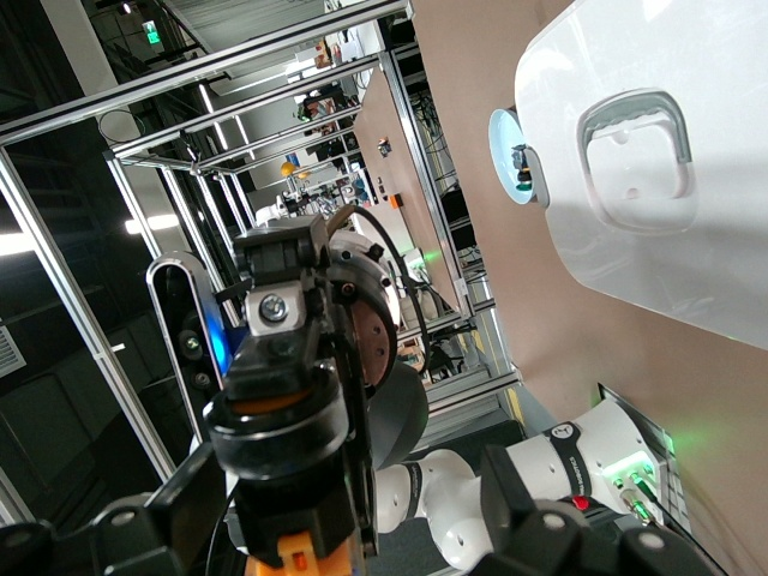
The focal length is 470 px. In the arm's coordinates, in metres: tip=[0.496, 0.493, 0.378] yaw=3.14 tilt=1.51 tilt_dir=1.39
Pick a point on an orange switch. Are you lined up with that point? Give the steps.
Orange switch: pixel (299, 557)
Spot straight below the gripper: (356, 458)
Error right in the picture ≈ 0.015 m, after correcting for the viewing angle (in raw pixels, the point is left of the landing spot)
Error up in the picture ≈ 0.025 m, after correcting for the viewing angle (in raw pixels, the point is below the landing spot)
Picture right, in the arm's axes = (cos(yaw), sin(yaw)) = (cos(3.14), sin(3.14)) = (-1.000, 0.002)
Picture up, in the arm's axes = (-sin(yaw), cos(yaw)) = (-0.002, -1.000)
Move = error right × picture right + error up × picture up = 0.015 × (-1.000, 0.002) + 0.025 × (-0.002, -1.000) = (-0.015, -0.025) m
New position = tip + move = (0.496, 0.493) + (-0.015, -0.025) = (0.481, 0.468) m
Distance to move = √((-0.015)² + (-0.025)²) = 0.029 m
Lined up (within 0.02 m)? 0.029 ≥ 0.02, so no
